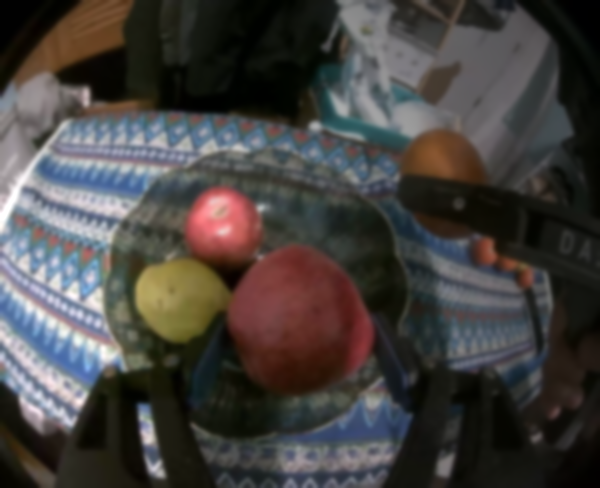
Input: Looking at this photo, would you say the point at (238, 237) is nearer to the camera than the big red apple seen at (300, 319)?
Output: no
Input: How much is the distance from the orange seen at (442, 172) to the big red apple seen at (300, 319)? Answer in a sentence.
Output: The real-world distance between the orange seen at (442, 172) and the big red apple seen at (300, 319) is approximately 9.6 cm.
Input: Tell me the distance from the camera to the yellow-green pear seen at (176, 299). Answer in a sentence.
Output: The yellow-green pear seen at (176, 299) has a depth from the camera of 12.9 cm.
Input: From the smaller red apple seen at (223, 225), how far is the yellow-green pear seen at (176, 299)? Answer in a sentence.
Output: The yellow-green pear seen at (176, 299) lies at a distance from the smaller red apple seen at (223, 225) of about 6.4 cm.
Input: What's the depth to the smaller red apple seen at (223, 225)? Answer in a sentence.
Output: The smaller red apple seen at (223, 225) sits 16.3 cm from the camera.
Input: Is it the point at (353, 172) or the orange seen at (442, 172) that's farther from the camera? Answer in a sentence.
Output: Between the point at (353, 172) and the orange seen at (442, 172), the more distant from the lens is the point at (353, 172).
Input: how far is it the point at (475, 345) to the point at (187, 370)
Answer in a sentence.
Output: Going straight from the point at (475, 345) to the point at (187, 370) covers 33.9 cm.
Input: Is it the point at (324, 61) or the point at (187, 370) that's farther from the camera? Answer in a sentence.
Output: Measured from the camera, the farther of the point at (324, 61) and the point at (187, 370) is the point at (324, 61).
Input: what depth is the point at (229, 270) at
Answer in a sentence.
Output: The camera's distance to the point at (229, 270) comes out to 17.9 cm.
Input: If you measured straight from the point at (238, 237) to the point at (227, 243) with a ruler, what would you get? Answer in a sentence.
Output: As the crow flies, the point at (238, 237) to the point at (227, 243) is 0.9 cm.
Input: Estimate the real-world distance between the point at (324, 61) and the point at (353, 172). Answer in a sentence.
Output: The 3D distance between the point at (324, 61) and the point at (353, 172) comes to 38.4 cm.
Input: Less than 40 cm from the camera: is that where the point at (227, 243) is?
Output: yes
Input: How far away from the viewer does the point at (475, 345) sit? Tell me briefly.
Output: The depth at the point at (475, 345) is 22.9 cm.
